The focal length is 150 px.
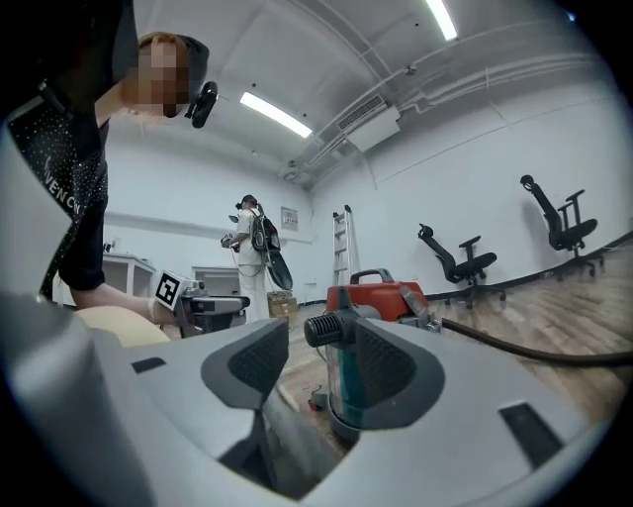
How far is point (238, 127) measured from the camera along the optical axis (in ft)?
7.517

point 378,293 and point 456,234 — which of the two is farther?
point 456,234

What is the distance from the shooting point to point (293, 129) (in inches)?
84.30

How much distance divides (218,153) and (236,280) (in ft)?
8.985

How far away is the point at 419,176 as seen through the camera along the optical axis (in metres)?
2.089

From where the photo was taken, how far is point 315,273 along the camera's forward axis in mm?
3741

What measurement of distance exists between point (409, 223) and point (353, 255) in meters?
1.182

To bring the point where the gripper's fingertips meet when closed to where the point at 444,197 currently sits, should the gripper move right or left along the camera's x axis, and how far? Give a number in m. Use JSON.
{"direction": "right", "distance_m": 1.941}

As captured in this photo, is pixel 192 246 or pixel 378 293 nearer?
pixel 378 293

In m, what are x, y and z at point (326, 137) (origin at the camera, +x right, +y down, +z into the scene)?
(0.203, -2.530, 2.854)

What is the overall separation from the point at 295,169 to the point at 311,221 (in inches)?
55.53

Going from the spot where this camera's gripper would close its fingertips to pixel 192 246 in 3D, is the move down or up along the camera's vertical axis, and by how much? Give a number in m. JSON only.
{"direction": "up", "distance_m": 0.136}

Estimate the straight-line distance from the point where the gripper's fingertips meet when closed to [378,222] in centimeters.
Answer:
283.2

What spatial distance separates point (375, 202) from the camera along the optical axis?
2.707 meters

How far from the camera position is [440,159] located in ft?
5.938

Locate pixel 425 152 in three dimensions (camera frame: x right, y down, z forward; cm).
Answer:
(187.6, -170.1, 198.4)

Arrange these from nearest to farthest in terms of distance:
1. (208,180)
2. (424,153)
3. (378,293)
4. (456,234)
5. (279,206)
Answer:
(378,293)
(456,234)
(424,153)
(208,180)
(279,206)

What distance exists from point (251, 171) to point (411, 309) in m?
3.834

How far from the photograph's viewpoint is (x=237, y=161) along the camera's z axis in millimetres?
2868

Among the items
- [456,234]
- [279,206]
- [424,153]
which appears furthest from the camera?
[279,206]

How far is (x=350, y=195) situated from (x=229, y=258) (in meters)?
2.792

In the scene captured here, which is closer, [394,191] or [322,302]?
[394,191]

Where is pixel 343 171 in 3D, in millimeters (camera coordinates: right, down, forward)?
(626, -1911, 3338)

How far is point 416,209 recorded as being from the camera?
7.005ft

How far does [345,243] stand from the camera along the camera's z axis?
304.1 centimetres

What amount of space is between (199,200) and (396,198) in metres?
3.547

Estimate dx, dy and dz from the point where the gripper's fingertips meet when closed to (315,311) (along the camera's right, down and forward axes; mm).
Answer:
(-44, 1058, 2522)
